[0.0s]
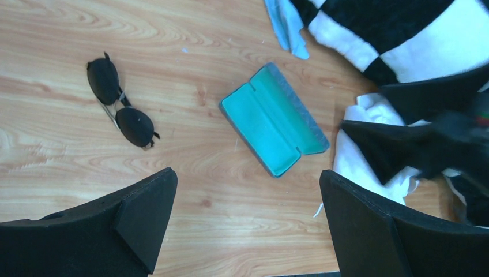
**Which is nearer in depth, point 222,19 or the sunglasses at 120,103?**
sunglasses at 120,103

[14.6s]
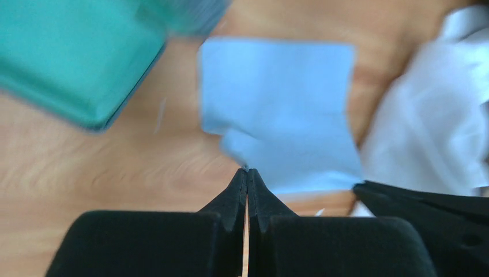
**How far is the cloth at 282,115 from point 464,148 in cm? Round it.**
16

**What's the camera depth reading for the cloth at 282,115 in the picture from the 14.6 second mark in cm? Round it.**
20

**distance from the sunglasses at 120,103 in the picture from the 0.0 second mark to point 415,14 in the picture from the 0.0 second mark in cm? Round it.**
47

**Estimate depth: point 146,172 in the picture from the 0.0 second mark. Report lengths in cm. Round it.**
36

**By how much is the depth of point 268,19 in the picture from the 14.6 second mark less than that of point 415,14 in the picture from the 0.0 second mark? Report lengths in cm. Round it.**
22

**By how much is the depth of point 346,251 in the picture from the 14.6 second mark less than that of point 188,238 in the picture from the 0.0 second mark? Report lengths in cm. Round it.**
34

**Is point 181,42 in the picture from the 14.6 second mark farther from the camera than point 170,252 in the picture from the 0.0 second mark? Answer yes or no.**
no

